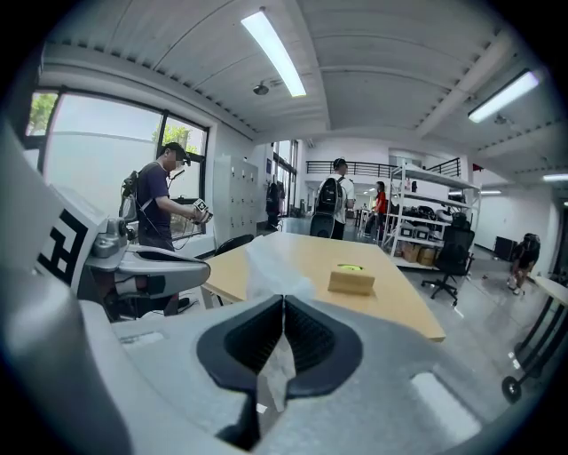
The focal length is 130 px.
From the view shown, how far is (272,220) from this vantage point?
138.75 inches

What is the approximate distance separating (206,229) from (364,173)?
221.82 inches

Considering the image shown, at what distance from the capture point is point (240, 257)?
70.5cm

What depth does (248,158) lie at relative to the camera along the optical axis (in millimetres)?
2940

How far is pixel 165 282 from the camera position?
104mm

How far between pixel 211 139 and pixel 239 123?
2.375 feet

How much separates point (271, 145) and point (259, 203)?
183.8cm

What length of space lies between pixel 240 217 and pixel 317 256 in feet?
6.396

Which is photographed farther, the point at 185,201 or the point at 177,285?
the point at 185,201

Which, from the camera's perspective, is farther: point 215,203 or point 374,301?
point 215,203

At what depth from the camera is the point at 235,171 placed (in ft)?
6.854

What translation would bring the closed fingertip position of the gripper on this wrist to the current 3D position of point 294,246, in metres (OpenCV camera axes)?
(0.068, 0.078, 0.848)

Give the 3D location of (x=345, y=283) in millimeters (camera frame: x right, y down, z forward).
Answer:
(207, 191, 420)

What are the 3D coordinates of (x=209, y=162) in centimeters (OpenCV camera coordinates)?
(-138.8, -121.4, 211.8)

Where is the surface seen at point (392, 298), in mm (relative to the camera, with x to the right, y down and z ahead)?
(391, 255, 379)

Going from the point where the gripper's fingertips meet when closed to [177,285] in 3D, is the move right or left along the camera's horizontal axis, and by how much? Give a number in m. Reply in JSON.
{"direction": "left", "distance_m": 0.110}

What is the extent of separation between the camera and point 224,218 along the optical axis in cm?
217.8

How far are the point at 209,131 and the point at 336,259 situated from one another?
2.952 m

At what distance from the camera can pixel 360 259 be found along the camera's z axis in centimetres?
74.8

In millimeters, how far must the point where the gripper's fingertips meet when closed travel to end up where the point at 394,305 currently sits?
490

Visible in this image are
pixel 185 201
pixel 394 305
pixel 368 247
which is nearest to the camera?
pixel 394 305

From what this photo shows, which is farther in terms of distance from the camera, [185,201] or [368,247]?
[185,201]

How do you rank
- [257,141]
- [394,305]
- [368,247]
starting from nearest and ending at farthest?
[394,305] < [368,247] < [257,141]

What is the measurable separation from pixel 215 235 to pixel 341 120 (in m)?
3.332

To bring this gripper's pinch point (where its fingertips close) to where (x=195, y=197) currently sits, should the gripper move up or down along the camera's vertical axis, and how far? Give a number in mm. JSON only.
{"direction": "up", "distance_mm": 625}

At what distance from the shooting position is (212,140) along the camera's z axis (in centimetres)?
203.0

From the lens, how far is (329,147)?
4869 mm
